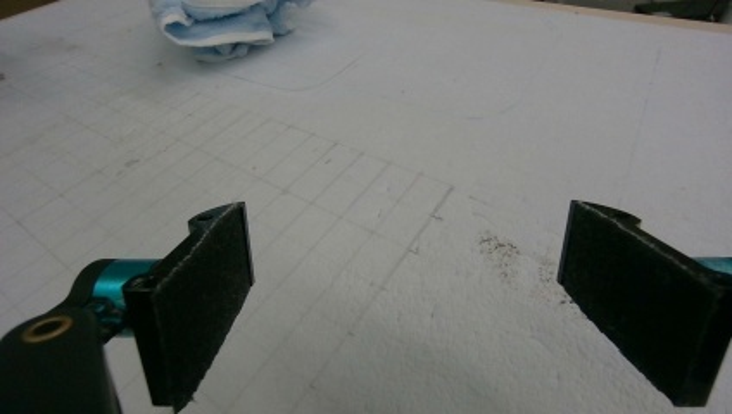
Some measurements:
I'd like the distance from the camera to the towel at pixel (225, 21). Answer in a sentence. The towel at pixel (225, 21) appears at a camera distance of 30.2 centimeters.
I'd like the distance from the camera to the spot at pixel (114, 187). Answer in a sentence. The spot at pixel (114, 187) appears at a camera distance of 22.1 centimeters.
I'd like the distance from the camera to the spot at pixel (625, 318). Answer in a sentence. The spot at pixel (625, 318) appears at a camera distance of 7.6 centimeters.
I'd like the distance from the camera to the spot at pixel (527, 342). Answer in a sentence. The spot at pixel (527, 342) appears at a camera distance of 13.9 centimeters.
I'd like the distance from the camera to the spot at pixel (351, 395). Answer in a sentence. The spot at pixel (351, 395) appears at a camera distance of 13.2 centimeters.
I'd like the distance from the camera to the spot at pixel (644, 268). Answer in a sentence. The spot at pixel (644, 268) appears at a camera distance of 7.0 centimeters.
